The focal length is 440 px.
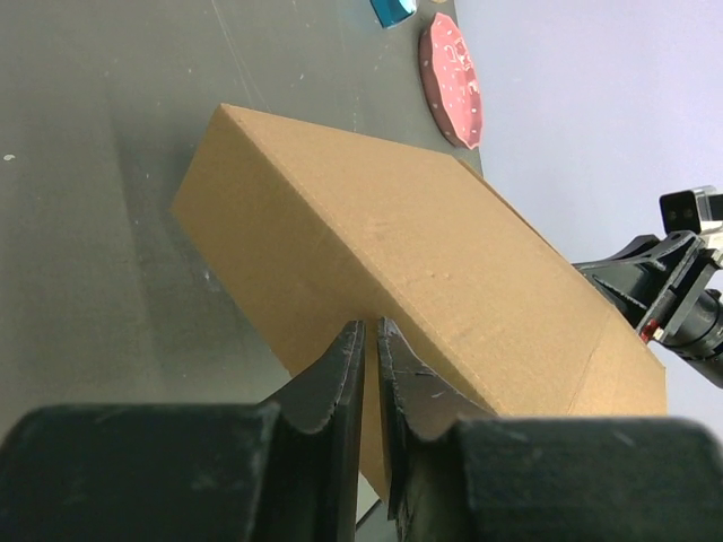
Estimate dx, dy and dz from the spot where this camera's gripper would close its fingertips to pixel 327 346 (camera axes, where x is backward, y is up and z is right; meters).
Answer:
(-0.014, -0.008, -0.016)

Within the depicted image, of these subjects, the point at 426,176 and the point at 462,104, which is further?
the point at 462,104

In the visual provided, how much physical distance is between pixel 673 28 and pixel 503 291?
0.697 meters

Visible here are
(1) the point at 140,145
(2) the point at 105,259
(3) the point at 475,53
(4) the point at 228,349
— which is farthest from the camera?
(3) the point at 475,53

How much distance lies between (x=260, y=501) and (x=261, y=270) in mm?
144

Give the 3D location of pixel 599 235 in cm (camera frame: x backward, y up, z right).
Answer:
(-73.2, 6.1, 38.8)

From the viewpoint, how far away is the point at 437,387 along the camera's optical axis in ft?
0.287

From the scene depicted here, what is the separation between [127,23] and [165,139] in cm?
6.5

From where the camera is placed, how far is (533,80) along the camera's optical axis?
29.93 inches

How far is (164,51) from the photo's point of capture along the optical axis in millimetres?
260

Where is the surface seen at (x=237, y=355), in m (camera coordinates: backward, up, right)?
(-0.279, -0.053, -0.082)

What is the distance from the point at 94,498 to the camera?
0.030 metres

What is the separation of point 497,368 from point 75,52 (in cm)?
24.7

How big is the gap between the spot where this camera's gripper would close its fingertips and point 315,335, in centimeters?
2.6

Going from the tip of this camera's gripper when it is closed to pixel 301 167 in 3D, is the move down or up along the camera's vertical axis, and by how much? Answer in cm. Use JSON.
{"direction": "up", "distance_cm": 6.1}

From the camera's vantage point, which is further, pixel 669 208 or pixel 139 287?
pixel 669 208

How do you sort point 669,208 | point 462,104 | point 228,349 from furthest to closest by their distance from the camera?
1. point 462,104
2. point 669,208
3. point 228,349

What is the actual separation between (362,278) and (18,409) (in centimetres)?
15.5

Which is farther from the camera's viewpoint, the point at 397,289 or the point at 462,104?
the point at 462,104

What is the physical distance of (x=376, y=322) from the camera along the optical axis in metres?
0.153

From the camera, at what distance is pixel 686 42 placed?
0.645 metres

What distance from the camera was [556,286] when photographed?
280 millimetres

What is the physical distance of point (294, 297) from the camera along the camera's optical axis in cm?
16.9

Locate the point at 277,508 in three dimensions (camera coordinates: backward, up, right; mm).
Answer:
(-45, -24, -9)

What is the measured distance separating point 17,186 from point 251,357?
0.155m

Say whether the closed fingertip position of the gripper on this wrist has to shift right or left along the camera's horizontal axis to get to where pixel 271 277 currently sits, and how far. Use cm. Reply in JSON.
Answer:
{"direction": "left", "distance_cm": 3.8}

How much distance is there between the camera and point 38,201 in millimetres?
196
